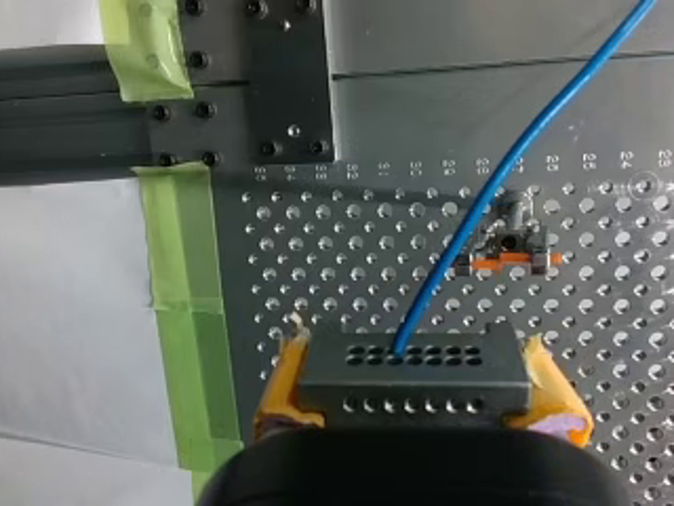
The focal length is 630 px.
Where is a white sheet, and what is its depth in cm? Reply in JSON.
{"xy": [60, 363], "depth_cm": 46.5}
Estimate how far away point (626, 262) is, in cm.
37.0
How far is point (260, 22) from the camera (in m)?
0.376
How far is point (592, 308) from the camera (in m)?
0.379
